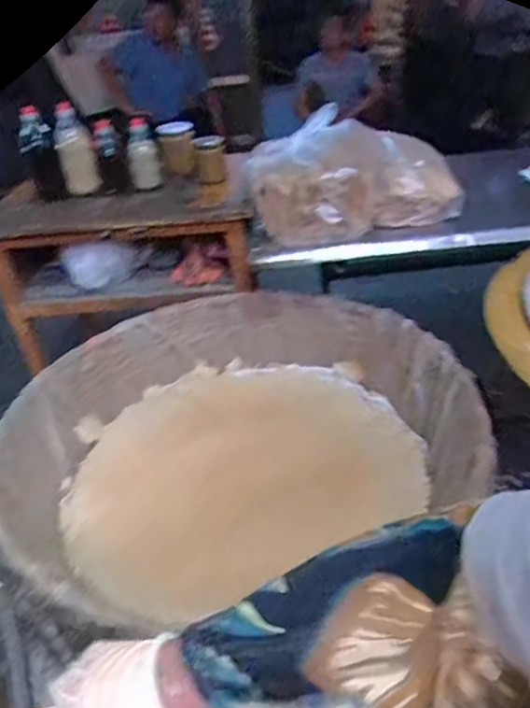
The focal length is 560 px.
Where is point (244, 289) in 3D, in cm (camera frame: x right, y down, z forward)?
(-4.6, -14.3, 124.2)

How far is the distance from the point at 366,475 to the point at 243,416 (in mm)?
291

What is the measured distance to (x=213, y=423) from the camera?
3.871 feet

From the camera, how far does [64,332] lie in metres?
1.368

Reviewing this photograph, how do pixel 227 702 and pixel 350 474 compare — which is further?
pixel 350 474

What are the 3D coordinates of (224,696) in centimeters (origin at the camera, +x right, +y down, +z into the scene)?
(-2.6, 22.0, 36.3)

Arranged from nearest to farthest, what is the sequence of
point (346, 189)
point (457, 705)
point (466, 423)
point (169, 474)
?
point (457, 705)
point (466, 423)
point (346, 189)
point (169, 474)

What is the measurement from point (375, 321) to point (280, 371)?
0.250m

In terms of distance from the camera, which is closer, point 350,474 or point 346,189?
point 346,189

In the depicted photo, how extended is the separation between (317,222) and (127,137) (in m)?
0.539

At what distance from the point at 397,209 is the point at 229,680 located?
89.6 cm

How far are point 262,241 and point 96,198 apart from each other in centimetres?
45.0

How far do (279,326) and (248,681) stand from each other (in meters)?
0.904

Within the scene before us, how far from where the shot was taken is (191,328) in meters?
1.309

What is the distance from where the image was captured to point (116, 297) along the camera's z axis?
1298mm

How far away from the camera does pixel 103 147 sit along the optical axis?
126.8 cm

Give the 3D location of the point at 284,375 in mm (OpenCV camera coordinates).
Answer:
(42, 46, 1247)

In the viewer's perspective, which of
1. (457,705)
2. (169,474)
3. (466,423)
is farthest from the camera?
(169,474)

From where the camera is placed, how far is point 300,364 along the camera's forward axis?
4.056ft

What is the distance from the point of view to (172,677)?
0.374 meters

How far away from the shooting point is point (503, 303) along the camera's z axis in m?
0.906

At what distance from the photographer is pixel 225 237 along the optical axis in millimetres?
1212

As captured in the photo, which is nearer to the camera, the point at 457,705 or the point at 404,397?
the point at 457,705
